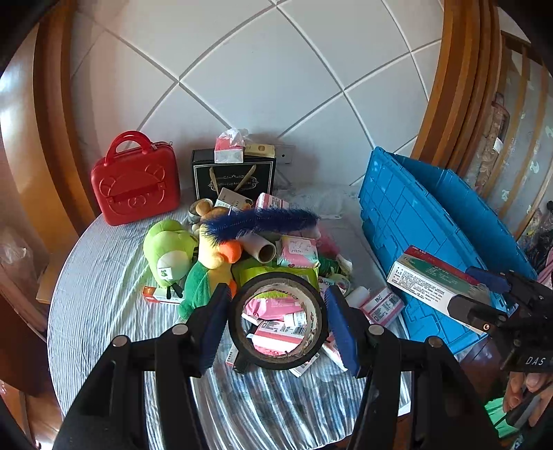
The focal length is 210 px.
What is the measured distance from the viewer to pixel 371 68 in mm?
585

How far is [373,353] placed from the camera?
6.7 centimetres

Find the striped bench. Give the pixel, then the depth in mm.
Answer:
[104, 277], 464 mm

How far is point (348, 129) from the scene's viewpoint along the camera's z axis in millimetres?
777

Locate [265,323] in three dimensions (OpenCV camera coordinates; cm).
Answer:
(-2.2, 18.1, 40.9)

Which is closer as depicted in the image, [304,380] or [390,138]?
[304,380]

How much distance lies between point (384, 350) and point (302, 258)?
1.280 feet

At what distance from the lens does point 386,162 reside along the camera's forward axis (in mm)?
511

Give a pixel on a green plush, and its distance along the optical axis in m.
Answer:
(169, 251), 0.400 m

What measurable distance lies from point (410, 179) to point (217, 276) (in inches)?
19.24

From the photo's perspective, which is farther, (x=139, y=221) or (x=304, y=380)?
(x=139, y=221)

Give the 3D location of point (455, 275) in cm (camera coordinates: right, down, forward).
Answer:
(16.5, 3.7, 14.1)

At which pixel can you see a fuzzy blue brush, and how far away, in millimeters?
[263, 222], 456 millimeters

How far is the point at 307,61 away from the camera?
55.5 cm

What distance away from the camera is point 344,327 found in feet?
0.28

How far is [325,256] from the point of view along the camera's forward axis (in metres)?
0.56

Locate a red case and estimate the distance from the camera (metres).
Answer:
(135, 183), 0.539 metres

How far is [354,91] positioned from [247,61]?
1.388 ft

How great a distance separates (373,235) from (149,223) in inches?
29.29

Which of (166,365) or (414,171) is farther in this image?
(414,171)

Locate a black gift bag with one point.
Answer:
(233, 177)

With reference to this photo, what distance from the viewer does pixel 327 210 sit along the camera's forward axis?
803 mm
